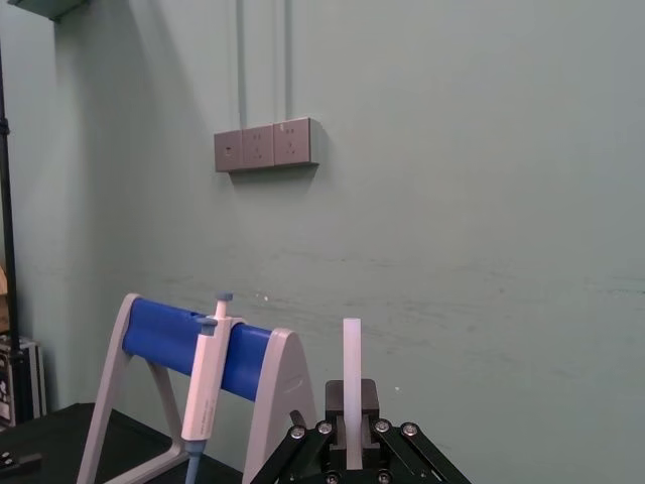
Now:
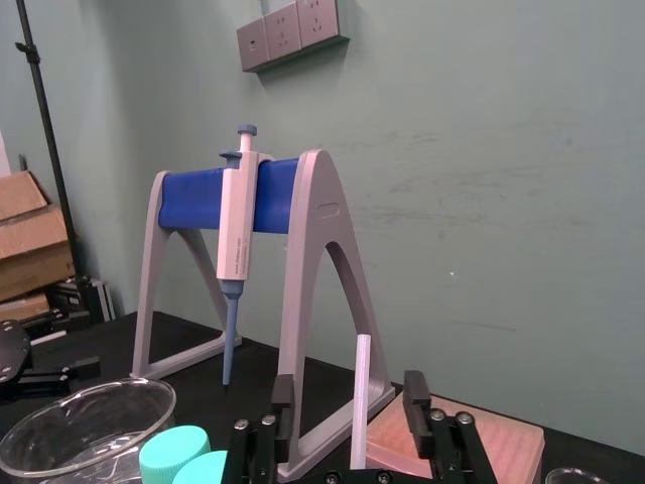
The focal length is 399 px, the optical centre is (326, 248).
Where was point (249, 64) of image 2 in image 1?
[222, 166]
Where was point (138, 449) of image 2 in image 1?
out of view
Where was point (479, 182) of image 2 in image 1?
[425, 310]
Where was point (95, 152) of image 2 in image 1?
[49, 209]
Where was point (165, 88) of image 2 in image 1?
[135, 165]
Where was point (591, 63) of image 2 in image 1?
[519, 230]
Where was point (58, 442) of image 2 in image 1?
out of view
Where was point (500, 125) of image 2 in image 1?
[445, 265]
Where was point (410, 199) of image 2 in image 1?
[363, 314]
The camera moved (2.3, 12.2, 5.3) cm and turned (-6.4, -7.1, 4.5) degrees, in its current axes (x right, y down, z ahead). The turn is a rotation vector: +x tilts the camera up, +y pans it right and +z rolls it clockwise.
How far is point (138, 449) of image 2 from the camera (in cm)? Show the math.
Match in image 1: out of view, so can't triangulate
Depth ≈ 21.8 cm
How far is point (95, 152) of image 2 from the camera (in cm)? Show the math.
Match in image 1: (49, 209)
Lens distortion: small
With the camera's turn undone = (49, 209) rotated by (6.4, 7.1, -4.5) degrees = (110, 187)
Shift in y = 187 - 152 = 35 px
Pixels from centre = 187 - 248 = -61 px
Depth = (focal length × move down - pixels from centre × move ahead) / shift = (399 × 12.2 - (-61) × 5.3) / 35 = (4867.8 - (-323.3)) / 35 = 5191.1 / 35 = 148.3 cm
